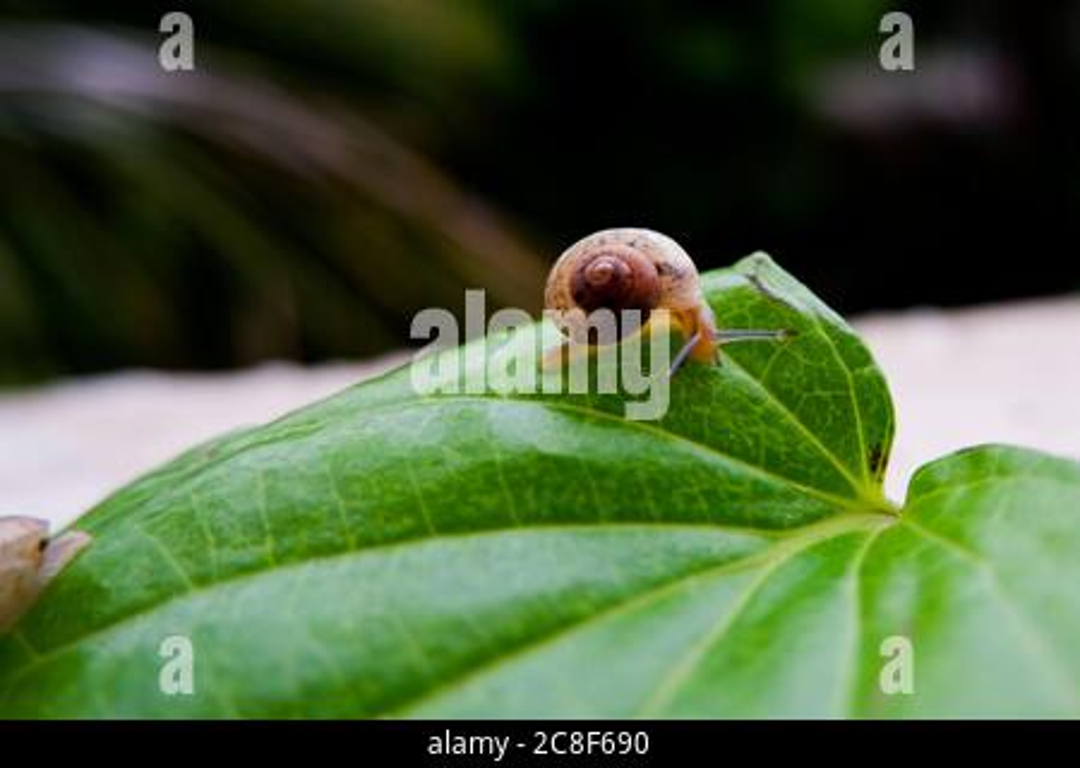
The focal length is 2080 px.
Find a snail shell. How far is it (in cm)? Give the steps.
Position in the image: (630, 284)
Edges: (553, 272), (704, 301)
Size in the image = sqrt((704 - 553)^2 + (301 - 272)^2) = 154 px
True size: about 1.2 cm
Distance from the camera = focal length * true size / size in the image = 2080 * 1.2 / 154 = 16.2 cm
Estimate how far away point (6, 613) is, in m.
0.146
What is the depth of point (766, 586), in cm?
14.1
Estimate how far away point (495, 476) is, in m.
0.148
